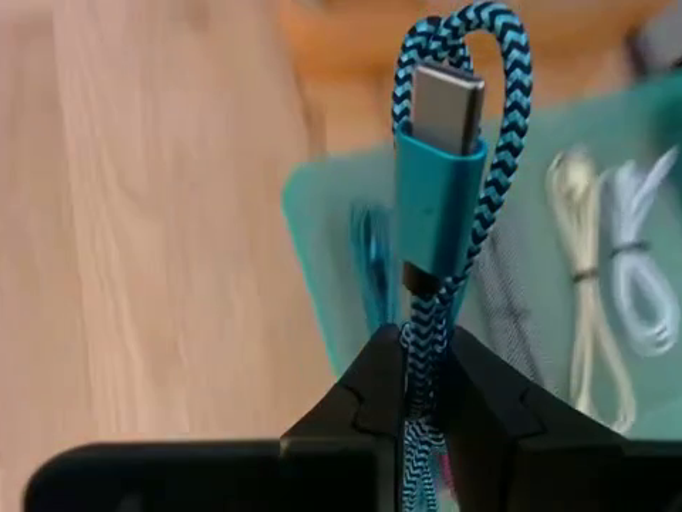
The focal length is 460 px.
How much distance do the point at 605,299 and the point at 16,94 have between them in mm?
387

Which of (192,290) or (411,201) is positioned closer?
(411,201)

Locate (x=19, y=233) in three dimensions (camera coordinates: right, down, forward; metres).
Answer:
(-0.183, -0.012, 0.274)

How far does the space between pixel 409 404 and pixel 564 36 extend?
29.9cm

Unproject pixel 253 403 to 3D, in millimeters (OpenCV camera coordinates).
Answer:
(-48, 82, 258)

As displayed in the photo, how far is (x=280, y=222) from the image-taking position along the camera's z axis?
28.4 cm

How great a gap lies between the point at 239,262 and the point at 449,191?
0.221 metres

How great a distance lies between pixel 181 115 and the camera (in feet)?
0.973

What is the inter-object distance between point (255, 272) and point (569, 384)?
201 mm

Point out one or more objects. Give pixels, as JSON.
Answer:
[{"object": "teal cable", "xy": [438, 169]}]

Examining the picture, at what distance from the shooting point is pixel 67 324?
264 millimetres

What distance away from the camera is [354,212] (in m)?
0.274

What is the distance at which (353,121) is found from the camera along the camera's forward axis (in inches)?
11.91

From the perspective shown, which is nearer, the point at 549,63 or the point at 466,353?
the point at 466,353

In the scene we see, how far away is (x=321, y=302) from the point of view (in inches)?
10.56

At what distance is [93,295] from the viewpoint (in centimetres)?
26.8

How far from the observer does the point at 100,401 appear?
0.255 meters
